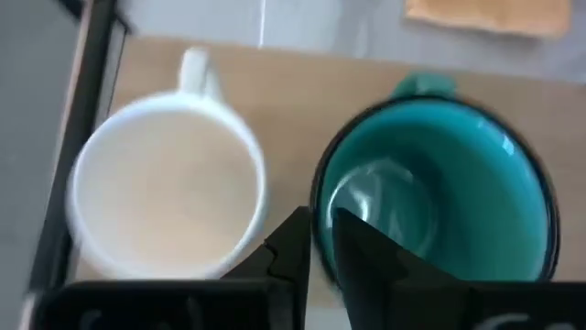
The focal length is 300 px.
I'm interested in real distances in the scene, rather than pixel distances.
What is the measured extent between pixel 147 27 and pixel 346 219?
0.506 m

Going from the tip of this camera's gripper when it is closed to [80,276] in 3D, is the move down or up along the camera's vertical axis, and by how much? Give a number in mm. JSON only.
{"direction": "down", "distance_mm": 62}

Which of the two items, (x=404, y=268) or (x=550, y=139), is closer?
(x=404, y=268)

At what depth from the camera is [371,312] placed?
68 millimetres

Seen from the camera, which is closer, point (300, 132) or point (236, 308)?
point (236, 308)

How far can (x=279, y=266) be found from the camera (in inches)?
2.50

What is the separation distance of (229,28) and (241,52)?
21.7cm

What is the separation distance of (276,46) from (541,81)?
34.0 cm

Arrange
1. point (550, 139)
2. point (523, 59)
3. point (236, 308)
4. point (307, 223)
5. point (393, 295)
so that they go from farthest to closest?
point (523, 59)
point (550, 139)
point (307, 223)
point (393, 295)
point (236, 308)

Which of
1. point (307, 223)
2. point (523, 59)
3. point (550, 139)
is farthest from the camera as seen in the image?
point (523, 59)

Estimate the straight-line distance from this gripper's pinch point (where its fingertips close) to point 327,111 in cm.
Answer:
18.5

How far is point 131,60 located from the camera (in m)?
0.258

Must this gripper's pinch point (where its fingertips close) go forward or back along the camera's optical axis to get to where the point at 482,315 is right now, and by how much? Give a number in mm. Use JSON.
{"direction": "back", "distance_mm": 74}

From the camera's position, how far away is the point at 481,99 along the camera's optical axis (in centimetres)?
26.4

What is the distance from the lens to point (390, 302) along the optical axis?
0.189 ft

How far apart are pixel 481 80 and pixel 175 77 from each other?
0.276 m

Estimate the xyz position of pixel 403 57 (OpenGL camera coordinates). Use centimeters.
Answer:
(16.9, 17.3, -46.3)

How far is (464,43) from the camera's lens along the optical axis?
471 millimetres

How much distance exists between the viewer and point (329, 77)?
286mm

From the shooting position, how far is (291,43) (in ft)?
1.529

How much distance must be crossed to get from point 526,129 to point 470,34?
0.286m

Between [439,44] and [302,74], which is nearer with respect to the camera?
[302,74]

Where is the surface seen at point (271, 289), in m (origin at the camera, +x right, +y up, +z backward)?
(-0.003, -0.014, -0.035)

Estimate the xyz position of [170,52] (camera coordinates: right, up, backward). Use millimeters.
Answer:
(-112, 103, -265)

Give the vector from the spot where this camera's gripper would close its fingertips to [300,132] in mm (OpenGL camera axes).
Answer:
(-5, 51, -164)

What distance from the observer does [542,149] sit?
27.0 centimetres

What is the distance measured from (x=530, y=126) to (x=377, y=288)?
0.289 metres
